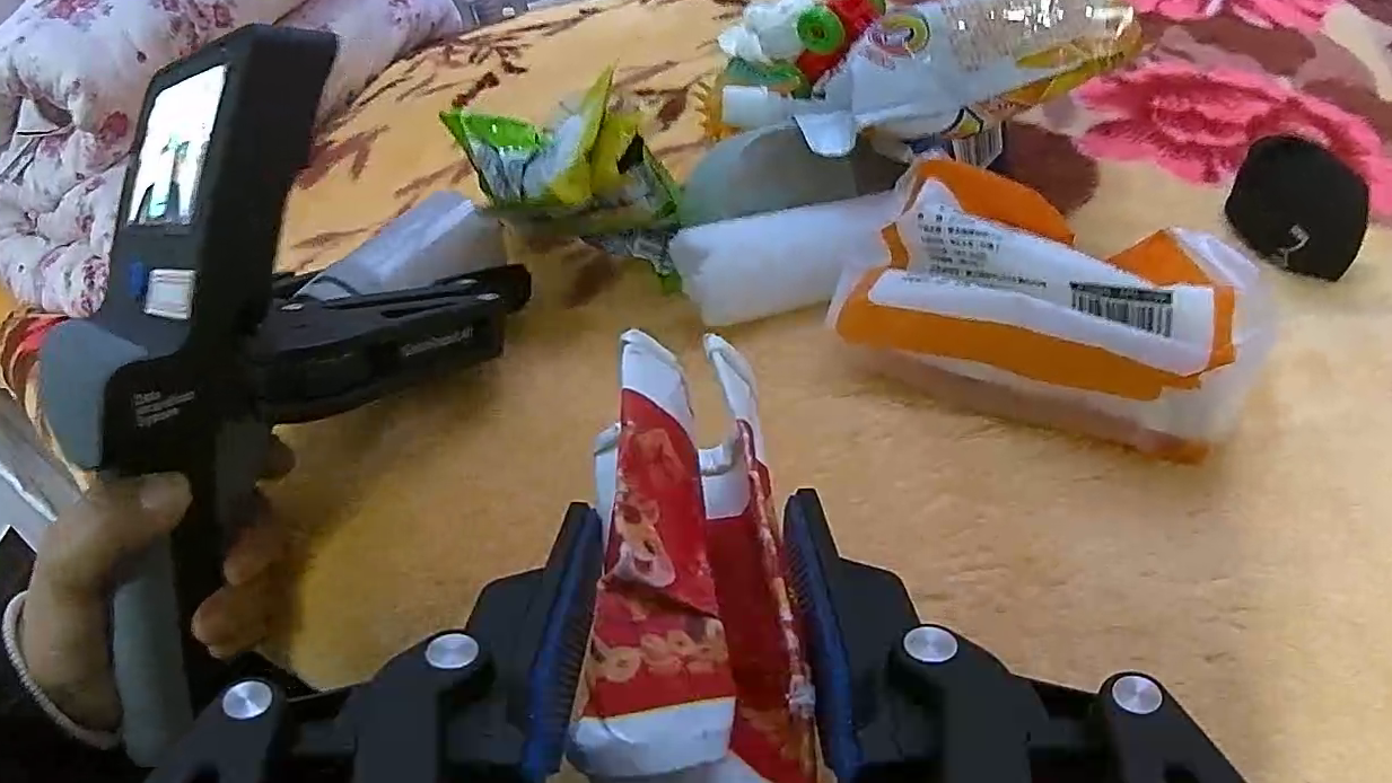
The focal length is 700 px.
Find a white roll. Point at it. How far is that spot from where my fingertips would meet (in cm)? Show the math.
Where the fingertips would meet: pixel (699, 542), depth ≈ 12.9 cm
White roll: pixel (772, 263), depth ≈ 22.1 cm
Ahead = object depth - fingertip depth = 22.1 - 12.9 = 9.2 cm
Right of the fingertips ≈ 2.4 cm
Down from the fingertips ≈ -6.5 cm
Straight-line distance = √(ahead² + right² + down²) = √(9.2² + 2.4² + (-6.5)²) = 11.5 cm
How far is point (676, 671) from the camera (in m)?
0.082
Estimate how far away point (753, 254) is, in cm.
22.1
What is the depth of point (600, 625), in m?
0.087
